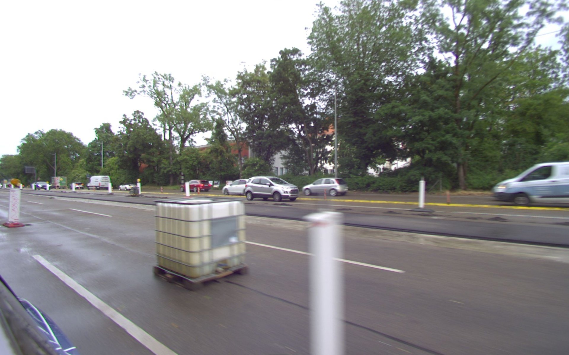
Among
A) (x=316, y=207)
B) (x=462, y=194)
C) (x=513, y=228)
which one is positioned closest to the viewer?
(x=513, y=228)

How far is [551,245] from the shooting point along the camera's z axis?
634 centimetres

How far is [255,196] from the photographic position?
19.9 meters

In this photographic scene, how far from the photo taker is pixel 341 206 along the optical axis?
52.6 feet

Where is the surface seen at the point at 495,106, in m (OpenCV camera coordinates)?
(15.91, -5.00, 21.83)

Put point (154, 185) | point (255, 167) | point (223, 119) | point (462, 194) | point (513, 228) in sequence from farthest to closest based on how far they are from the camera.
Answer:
point (154, 185) > point (223, 119) > point (255, 167) > point (462, 194) > point (513, 228)

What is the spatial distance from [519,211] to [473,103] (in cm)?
1110

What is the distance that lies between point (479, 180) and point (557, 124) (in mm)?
7284

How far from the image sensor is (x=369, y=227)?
9.05 meters

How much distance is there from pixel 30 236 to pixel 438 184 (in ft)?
78.2

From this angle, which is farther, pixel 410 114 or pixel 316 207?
pixel 410 114

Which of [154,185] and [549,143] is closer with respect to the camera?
[549,143]

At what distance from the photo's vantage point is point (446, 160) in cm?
2038

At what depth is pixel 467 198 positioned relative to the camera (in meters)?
18.9

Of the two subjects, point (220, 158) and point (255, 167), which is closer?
point (255, 167)

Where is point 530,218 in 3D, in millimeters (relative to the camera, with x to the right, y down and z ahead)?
(8353, 1368, 9858)

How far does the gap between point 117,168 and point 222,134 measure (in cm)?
2615

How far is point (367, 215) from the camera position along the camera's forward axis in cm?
1129

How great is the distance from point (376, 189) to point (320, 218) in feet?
48.5

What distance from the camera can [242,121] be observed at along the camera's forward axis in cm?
4059

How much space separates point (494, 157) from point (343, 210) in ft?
55.6

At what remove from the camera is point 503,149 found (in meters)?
23.4

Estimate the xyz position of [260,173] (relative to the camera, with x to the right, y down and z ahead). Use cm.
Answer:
(-221, -29, 3311)
